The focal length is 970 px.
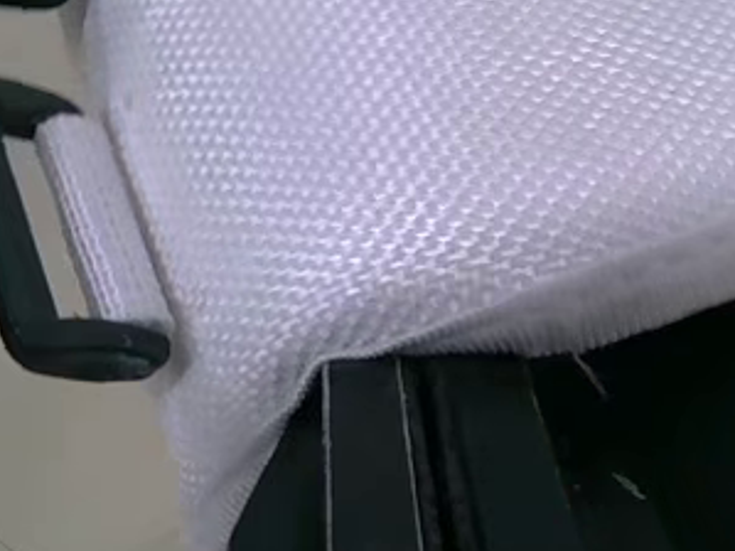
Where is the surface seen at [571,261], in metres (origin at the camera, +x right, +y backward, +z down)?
(0.017, -0.078, -0.001)

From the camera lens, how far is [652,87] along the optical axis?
0.085 metres

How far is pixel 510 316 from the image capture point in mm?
79

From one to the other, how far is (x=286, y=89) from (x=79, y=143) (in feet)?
0.077

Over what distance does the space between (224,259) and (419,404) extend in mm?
23

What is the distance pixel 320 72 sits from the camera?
89 mm

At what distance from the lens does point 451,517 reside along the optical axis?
6.6cm

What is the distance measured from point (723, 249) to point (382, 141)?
31mm

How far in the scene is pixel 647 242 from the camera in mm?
80

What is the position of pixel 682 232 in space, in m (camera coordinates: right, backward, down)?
(0.026, -0.080, -0.004)

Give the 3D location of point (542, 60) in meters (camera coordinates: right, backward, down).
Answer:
(0.016, -0.086, -0.019)

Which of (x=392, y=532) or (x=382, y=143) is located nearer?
(x=392, y=532)

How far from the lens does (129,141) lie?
97 mm

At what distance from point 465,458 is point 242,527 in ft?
0.058

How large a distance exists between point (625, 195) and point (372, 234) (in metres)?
0.021

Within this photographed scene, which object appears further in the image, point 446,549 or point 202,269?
point 202,269

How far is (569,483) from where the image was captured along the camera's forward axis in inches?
2.94

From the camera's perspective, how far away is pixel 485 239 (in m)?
0.078

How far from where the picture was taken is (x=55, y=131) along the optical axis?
0.097 metres

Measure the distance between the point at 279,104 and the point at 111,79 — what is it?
2.2cm
